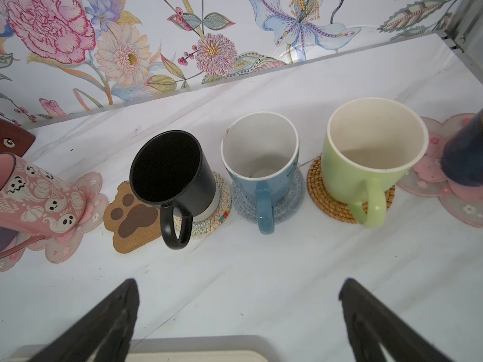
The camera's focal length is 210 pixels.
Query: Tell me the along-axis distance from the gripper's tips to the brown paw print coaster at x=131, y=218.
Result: 20.5 cm
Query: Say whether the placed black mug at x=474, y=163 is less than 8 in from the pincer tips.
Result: no
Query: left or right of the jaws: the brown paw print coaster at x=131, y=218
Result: left
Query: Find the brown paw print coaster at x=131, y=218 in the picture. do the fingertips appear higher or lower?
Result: lower
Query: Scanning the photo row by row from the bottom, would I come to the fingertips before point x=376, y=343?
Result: no
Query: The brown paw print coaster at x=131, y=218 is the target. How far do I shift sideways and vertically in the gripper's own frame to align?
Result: 16.6 cm to the left, 12.2 cm down
